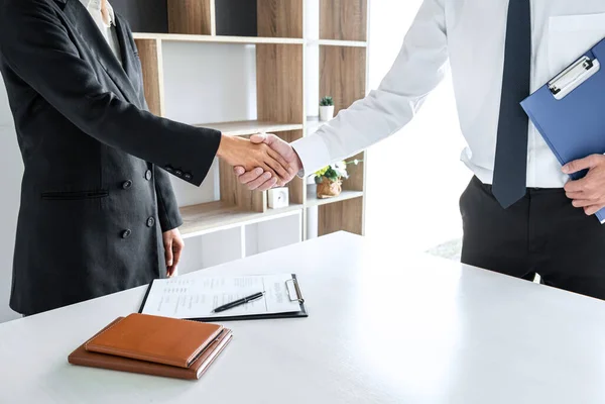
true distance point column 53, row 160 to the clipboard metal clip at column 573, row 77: 1.07m.
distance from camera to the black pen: 1.57m.
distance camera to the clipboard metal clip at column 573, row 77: 1.70m.
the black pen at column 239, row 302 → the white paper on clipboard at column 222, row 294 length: 0.06m.
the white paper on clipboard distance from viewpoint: 1.62m.
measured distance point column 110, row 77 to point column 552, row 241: 1.01m.
